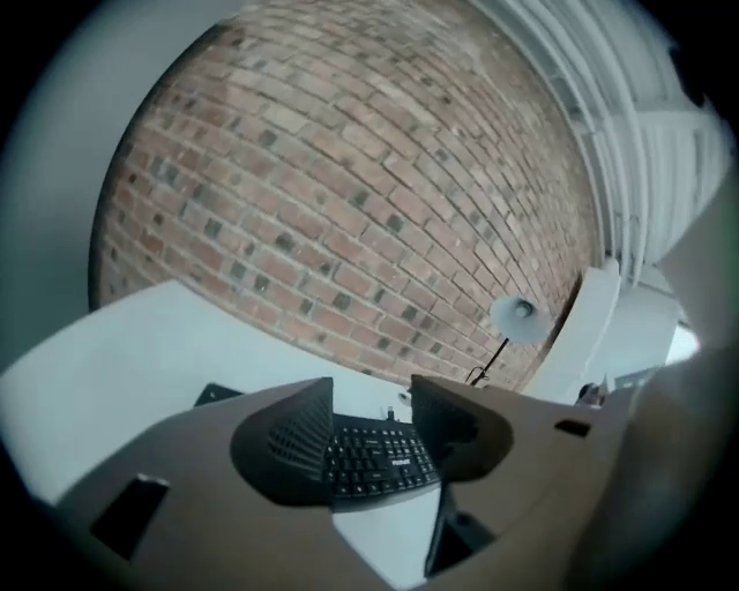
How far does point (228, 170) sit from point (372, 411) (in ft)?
2.131

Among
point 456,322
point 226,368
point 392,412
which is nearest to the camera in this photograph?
point 226,368

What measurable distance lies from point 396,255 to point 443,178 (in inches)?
9.79

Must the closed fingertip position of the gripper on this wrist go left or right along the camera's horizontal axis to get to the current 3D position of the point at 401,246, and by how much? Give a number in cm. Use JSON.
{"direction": "right", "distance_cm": 6.8}

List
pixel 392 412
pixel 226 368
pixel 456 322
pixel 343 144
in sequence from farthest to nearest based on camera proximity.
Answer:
pixel 456 322 → pixel 392 412 → pixel 343 144 → pixel 226 368

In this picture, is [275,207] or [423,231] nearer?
[275,207]

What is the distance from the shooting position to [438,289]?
49.2cm

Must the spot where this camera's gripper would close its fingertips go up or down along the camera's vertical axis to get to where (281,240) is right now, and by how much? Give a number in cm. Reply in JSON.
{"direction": "up", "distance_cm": 17.3}

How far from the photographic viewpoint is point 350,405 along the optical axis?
14.17 inches

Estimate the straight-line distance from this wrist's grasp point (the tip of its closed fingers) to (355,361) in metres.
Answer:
0.415

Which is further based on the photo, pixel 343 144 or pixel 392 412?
pixel 392 412

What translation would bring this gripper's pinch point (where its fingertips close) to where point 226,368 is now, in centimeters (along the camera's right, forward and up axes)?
(-27.8, 14.9, -8.6)

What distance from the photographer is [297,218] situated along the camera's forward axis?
34.7 cm

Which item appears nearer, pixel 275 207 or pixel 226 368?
pixel 226 368

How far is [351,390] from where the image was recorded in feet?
1.335

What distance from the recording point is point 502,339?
67.2 centimetres

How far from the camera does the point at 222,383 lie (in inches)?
9.08

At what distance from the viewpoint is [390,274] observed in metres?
0.441

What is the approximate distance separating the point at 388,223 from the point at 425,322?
31.0cm

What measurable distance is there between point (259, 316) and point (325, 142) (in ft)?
1.425

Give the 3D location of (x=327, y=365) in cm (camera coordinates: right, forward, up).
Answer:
(-11.7, 44.4, -19.0)

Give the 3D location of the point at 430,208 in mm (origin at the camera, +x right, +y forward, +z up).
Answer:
(153, 409, 223)

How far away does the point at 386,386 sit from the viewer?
504 mm

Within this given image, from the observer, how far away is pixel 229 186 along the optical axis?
282mm

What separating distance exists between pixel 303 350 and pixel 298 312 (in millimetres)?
111

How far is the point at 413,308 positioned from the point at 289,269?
1.135ft

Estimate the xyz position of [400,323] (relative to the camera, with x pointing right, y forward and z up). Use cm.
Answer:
(8.5, 49.5, -8.4)
